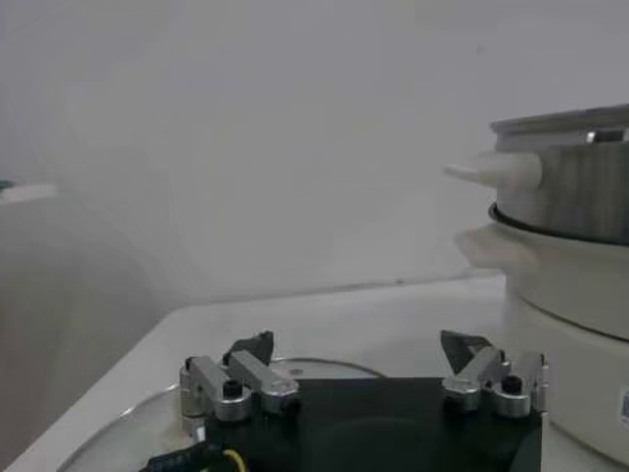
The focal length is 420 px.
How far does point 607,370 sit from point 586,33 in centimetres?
50.5

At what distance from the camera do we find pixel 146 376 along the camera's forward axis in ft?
1.521

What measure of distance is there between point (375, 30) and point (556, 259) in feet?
1.409

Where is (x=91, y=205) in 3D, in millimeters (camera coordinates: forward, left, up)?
(646, 333, 45)

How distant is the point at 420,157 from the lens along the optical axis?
1.966ft

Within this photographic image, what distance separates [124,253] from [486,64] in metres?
0.595

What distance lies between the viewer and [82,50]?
59.6 cm

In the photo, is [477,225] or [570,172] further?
[477,225]

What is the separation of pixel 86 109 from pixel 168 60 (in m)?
0.139

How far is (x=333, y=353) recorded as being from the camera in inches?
17.93

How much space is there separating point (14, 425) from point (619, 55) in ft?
3.637

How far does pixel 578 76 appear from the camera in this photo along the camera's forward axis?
559mm

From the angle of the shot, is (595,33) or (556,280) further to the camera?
(595,33)

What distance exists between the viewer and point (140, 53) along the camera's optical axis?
1.945ft

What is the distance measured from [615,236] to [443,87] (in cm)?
41.0

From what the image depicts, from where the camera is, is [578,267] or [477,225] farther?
[477,225]

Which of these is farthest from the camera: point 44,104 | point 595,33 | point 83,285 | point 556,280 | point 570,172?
point 83,285

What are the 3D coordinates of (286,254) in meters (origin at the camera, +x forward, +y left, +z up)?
(0.645, 0.042, -0.028)

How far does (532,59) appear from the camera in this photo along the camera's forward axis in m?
0.559

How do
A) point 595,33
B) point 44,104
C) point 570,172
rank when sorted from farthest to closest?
point 44,104 > point 595,33 > point 570,172

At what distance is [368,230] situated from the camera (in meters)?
0.628

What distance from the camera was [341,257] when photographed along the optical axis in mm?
640

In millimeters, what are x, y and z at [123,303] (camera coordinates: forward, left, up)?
(680, 301, -107)
